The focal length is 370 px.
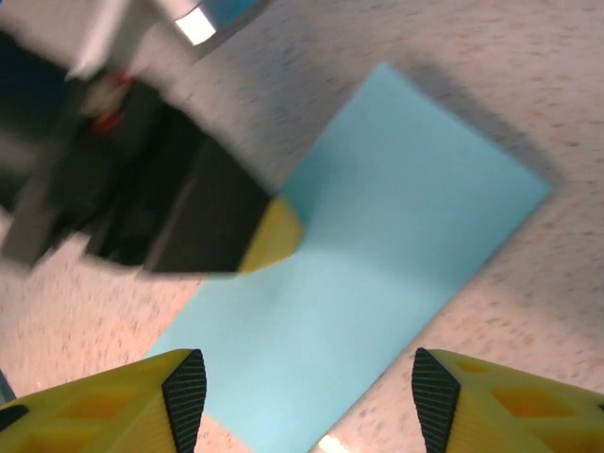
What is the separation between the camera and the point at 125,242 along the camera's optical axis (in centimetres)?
13.3

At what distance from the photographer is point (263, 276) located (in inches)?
7.39

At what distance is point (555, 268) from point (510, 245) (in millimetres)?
20

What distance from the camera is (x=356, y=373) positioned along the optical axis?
7.20 inches

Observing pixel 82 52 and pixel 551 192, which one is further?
pixel 82 52

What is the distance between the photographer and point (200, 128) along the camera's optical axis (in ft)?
0.429

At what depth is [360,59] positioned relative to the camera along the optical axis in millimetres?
225

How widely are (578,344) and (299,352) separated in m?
0.124

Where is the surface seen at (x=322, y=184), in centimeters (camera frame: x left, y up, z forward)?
(-0.9, 2.2, 17.8)

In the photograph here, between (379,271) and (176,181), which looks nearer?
(176,181)

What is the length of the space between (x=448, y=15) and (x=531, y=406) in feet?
0.684

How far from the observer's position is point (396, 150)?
172mm

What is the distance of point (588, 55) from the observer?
0.172 m

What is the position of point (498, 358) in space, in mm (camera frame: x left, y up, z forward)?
(-89, -58, 167)

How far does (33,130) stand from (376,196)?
0.134 m

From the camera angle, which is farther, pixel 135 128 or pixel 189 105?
pixel 189 105

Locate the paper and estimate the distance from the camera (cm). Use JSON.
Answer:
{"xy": [377, 293], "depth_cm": 17.8}

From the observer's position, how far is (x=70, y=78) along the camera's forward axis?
4.77 inches
